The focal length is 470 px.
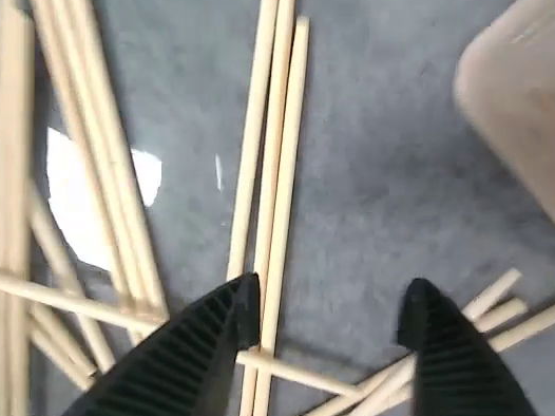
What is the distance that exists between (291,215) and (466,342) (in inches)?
3.67

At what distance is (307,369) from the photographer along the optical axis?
19.7cm

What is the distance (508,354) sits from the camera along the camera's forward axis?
0.628 ft

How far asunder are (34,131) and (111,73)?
1.42 inches

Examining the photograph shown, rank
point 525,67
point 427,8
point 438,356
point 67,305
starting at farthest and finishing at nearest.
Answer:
point 67,305
point 427,8
point 525,67
point 438,356

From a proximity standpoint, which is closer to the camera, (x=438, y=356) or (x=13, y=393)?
(x=438, y=356)

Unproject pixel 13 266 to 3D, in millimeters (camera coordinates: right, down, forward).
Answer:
(-100, 22, 186)

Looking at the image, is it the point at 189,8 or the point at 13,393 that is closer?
the point at 189,8

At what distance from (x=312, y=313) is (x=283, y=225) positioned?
3.9cm

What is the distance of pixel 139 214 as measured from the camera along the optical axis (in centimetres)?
17.7

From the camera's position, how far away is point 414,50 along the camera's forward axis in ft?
0.548

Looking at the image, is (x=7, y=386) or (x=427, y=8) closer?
(x=427, y=8)

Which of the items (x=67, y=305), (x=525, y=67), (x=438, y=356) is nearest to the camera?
(x=438, y=356)

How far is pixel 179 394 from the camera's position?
0.088m

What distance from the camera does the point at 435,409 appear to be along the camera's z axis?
0.267 feet

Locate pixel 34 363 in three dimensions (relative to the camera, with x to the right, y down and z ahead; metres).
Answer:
(-0.100, 0.064, 0.200)

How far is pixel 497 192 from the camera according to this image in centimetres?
17.6

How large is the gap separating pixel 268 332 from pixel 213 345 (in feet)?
0.290

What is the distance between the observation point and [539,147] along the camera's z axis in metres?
0.137

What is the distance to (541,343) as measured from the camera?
0.623 ft

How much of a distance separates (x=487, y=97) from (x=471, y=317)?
8.6 centimetres

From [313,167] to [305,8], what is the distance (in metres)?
0.055

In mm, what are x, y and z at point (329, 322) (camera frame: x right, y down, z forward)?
(21, 46, 191)
